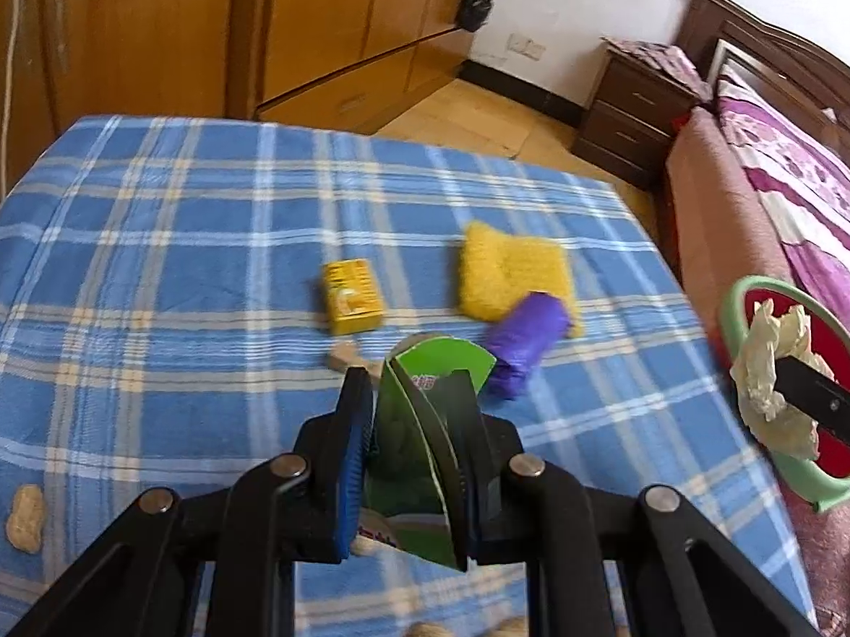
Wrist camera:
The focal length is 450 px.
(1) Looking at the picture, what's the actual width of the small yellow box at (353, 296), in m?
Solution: 0.031 m.
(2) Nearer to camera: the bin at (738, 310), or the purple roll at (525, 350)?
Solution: The purple roll.
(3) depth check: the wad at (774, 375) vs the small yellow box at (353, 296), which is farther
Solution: The small yellow box.
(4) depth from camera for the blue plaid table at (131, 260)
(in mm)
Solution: 232 mm.
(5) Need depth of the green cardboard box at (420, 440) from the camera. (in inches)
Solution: 3.6 in.
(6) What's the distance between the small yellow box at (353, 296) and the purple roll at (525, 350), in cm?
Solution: 9.5 cm.
